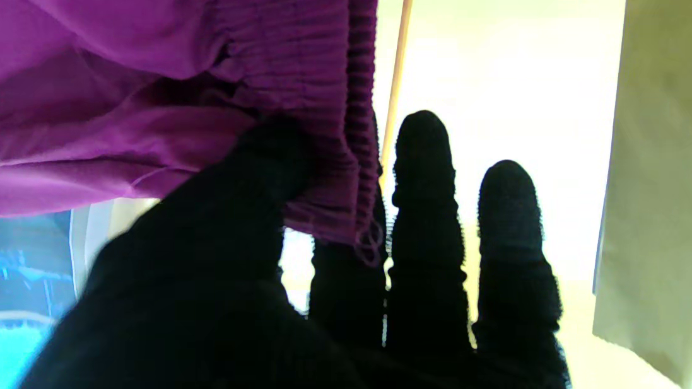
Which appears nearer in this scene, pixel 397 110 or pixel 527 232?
pixel 527 232

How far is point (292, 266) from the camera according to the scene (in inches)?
21.00

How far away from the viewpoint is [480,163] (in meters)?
0.451

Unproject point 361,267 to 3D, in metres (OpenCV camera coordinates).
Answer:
(0.005, 0.024, 0.115)

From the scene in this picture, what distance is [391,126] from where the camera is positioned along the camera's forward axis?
0.471 m

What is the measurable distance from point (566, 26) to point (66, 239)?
0.784 metres

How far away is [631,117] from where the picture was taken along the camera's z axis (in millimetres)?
158

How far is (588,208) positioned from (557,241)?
54 millimetres

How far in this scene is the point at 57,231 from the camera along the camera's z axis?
0.568 m

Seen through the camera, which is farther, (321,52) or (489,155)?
(489,155)

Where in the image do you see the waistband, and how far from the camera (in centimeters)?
(323, 103), 10.4 centimeters

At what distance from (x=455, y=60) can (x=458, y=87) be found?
0.032 m

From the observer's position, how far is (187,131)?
0.399 feet

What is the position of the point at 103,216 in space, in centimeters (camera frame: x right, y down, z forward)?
(-39.9, 3.6, 55.3)

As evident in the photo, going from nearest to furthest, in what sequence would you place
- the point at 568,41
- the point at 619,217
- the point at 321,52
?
the point at 321,52
the point at 619,217
the point at 568,41

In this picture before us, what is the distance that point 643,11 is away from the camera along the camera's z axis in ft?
0.486

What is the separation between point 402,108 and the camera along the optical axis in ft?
1.520

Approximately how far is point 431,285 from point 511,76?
0.381m
